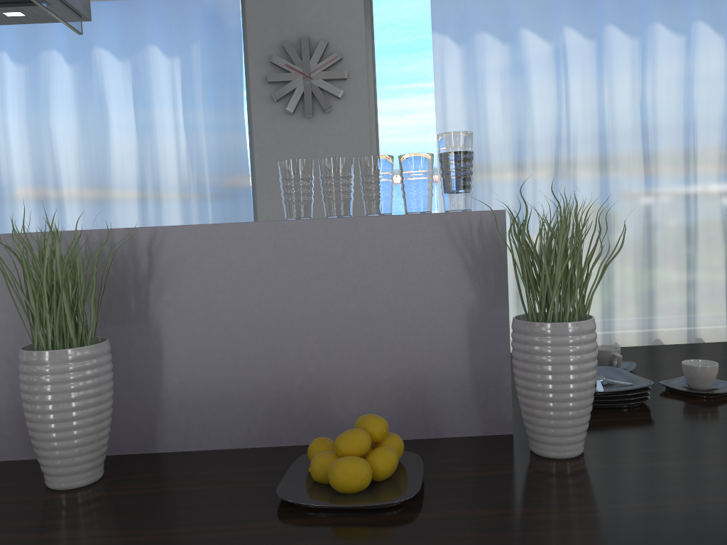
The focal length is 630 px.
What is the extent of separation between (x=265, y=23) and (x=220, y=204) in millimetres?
1186

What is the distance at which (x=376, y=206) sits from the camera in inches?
49.0

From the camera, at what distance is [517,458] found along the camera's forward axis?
1124 millimetres

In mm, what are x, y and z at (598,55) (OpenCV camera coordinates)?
(1535, -1414, 4105)

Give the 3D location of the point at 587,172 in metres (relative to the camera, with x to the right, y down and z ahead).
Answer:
(1.47, -0.66, 4.15)

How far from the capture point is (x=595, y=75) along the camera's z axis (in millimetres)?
4094

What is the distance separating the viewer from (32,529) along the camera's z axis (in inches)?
36.7

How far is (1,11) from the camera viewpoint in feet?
6.61

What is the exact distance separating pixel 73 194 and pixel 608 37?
12.0 feet

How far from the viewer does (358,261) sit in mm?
1229

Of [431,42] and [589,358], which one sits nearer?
[589,358]

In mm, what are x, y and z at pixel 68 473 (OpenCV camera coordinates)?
(-501, 342, 1070)

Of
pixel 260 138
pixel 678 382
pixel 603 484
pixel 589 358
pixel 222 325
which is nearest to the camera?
pixel 603 484

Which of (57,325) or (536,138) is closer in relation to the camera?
(57,325)

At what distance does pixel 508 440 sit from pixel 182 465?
2.04 feet

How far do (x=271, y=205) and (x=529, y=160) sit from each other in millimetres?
1734

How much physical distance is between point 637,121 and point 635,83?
0.25m

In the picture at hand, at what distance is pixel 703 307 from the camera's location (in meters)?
4.26

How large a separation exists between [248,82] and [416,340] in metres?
3.46

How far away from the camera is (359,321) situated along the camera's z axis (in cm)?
124

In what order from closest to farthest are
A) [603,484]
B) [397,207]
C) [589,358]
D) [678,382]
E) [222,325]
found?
[603,484] < [589,358] < [222,325] < [678,382] < [397,207]

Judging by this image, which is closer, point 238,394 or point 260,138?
point 238,394

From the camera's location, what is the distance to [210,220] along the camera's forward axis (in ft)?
13.8
